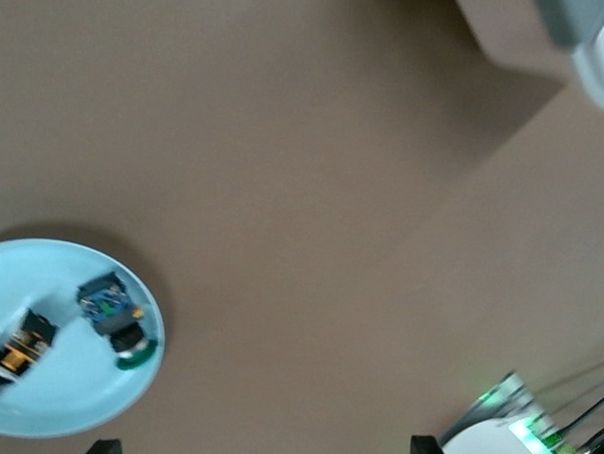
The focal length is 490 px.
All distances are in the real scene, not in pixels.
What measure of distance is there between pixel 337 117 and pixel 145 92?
0.523ft

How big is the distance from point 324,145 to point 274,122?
0.050 metres

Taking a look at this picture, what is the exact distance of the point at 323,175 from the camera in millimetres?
443

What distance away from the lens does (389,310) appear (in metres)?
0.519

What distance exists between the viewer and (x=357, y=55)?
16.47 inches

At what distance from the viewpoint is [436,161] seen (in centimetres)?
47.7

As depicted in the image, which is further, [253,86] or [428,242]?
[428,242]

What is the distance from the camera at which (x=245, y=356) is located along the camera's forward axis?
1.570 feet

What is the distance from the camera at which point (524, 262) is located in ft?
1.838

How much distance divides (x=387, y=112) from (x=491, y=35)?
0.101 metres

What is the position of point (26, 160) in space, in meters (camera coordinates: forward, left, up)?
(0.362, 0.204, 0.049)

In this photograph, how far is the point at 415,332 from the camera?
54.1cm

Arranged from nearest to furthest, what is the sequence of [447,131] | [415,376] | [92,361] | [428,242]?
[92,361] → [447,131] → [428,242] → [415,376]

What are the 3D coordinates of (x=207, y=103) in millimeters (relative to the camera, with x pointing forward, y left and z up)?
(391, 74, 97)

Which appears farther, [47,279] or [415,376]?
[415,376]

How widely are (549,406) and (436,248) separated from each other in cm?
34.9

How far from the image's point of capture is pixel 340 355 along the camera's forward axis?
51.7 centimetres

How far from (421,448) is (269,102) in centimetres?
32.4

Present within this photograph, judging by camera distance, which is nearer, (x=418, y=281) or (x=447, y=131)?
(x=447, y=131)

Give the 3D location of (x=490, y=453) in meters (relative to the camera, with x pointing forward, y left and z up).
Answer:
(0.585, -0.235, -0.281)

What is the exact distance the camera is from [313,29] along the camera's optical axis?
0.400 m

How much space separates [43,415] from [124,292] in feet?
0.492

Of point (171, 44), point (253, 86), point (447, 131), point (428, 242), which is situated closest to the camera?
point (171, 44)
